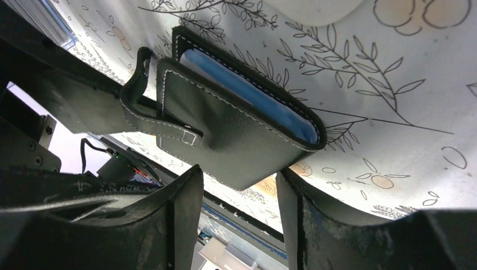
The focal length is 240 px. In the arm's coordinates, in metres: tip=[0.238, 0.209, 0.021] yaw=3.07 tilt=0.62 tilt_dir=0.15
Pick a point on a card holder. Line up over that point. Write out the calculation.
Card holder: at (219, 132)
Where the gripper would land: (239, 167)
Gap right in the image ≈ -0.011 m
Gap up in the image ≈ 0.032 m
Image right, in the arm's axes = (cos(yaw), sin(yaw)) = (cos(3.07), sin(3.07)) = (-0.997, 0.072)
Image up, in the arm's axes = (-sin(yaw), cos(yaw)) = (-0.072, -0.997)
Move = gap right × image right + gap up × image up = -0.011 × (-0.997, 0.072) + 0.032 × (-0.072, -0.997) = (0.009, -0.033) m
Target = tip + move = (0.238, 0.209) + (0.009, -0.033) = (0.247, 0.176) m
Distance to move = √(0.009² + (-0.033)²) = 0.034 m
Lined up already (within 0.02 m)? 0.034 ≥ 0.02, so no
